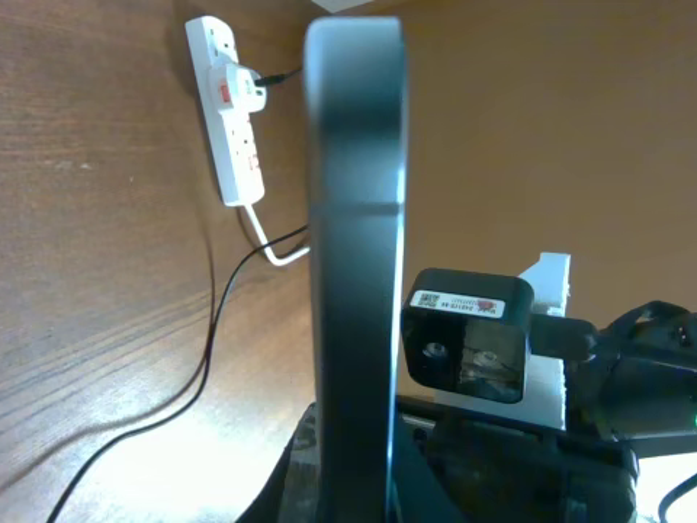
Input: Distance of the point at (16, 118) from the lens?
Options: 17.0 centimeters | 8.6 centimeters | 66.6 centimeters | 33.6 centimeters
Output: 33.6 centimeters
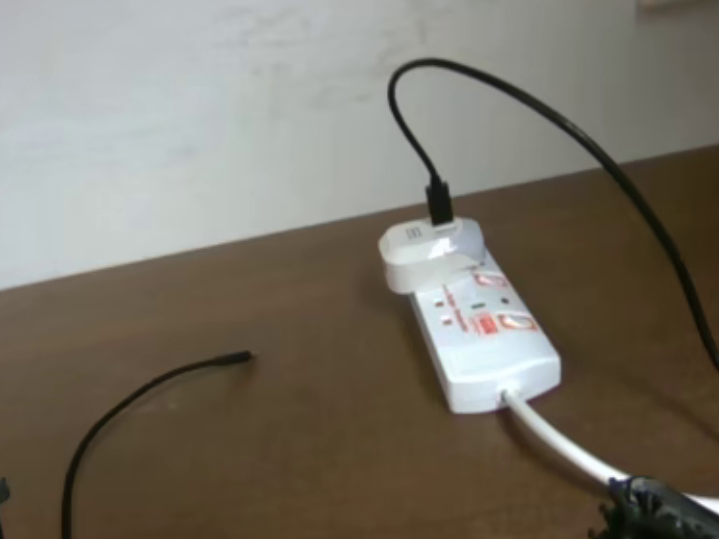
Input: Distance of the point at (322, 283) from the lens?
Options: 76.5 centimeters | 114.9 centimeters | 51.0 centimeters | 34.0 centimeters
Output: 51.0 centimeters
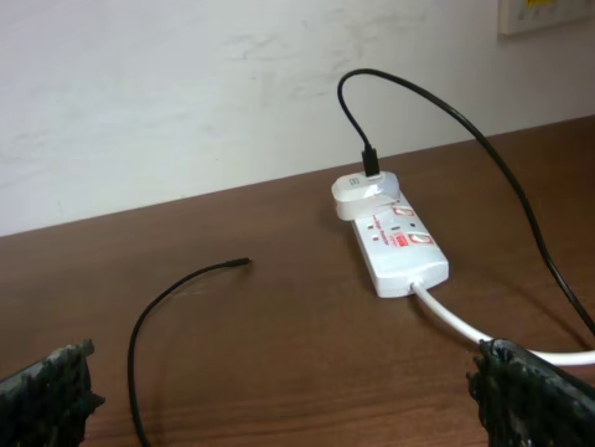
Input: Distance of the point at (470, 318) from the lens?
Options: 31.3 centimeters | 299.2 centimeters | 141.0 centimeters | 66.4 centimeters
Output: 31.3 centimeters
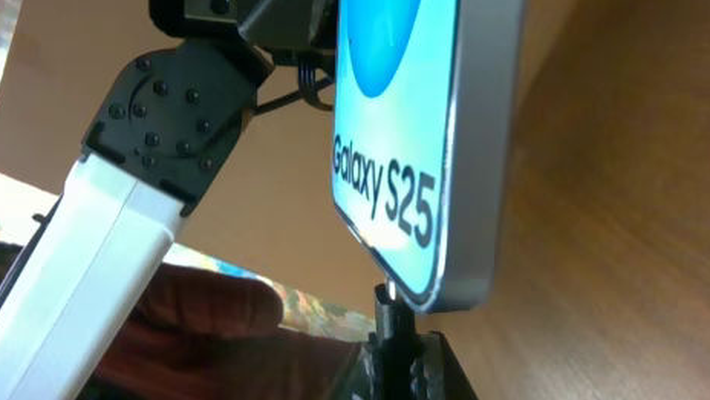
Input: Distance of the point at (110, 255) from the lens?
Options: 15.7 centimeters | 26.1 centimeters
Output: 26.1 centimeters
